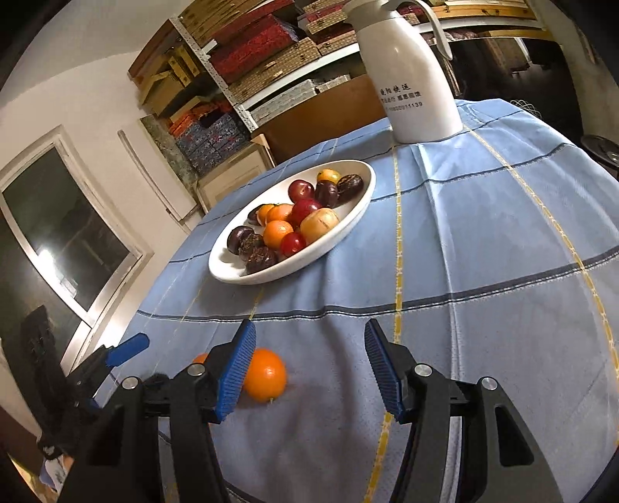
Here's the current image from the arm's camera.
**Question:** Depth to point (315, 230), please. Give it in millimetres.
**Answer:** about 233 mm

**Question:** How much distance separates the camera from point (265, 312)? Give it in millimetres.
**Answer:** about 240 mm

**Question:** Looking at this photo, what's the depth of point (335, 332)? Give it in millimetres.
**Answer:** about 178 mm

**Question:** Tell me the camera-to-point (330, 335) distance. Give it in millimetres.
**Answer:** about 178 mm

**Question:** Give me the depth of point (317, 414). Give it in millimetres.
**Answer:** about 134 mm

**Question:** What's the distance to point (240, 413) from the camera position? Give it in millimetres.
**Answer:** about 161 mm

